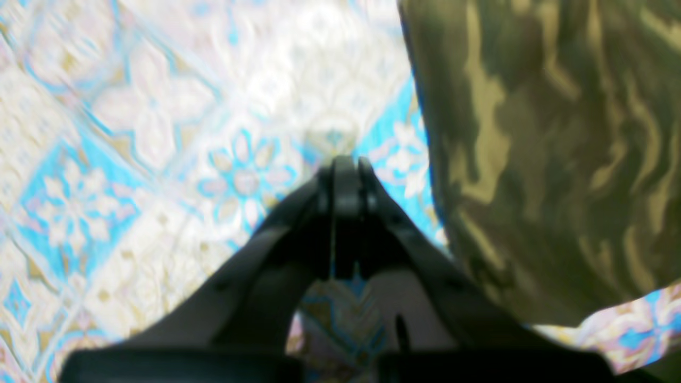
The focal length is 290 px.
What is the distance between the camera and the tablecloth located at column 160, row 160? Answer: 19.7 cm
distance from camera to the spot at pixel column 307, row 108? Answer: 19.4 cm
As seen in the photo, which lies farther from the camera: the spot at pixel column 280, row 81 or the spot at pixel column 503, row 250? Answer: the spot at pixel column 280, row 81
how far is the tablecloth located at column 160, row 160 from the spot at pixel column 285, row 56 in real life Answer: 11.2 cm
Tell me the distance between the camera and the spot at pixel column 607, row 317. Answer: 17.2 cm
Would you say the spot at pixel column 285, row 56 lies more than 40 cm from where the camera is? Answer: no
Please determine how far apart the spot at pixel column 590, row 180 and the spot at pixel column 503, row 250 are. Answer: 7.0 cm
